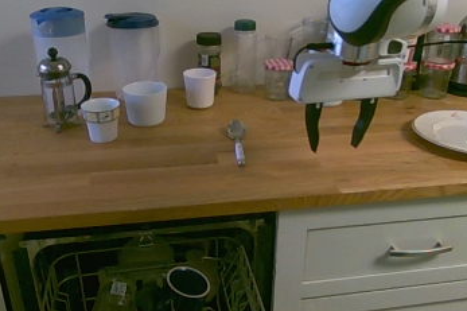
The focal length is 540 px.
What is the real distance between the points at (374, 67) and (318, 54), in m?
0.106
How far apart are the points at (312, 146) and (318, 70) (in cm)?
14.1
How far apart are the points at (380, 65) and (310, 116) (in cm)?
14.1
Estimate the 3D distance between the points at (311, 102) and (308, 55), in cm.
8.1
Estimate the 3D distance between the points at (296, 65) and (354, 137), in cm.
20.0
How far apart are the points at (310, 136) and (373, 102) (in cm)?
12.3
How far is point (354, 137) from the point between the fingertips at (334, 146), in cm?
4.2
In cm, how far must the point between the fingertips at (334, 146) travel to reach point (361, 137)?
5.0
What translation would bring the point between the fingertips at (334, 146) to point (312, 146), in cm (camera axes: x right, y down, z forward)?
-4.3, 0.0, -2.5
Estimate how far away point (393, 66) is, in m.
0.902
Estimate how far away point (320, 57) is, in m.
0.862
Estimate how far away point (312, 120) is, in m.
0.911
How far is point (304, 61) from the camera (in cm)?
85.4
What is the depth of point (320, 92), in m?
0.882
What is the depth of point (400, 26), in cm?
72.2
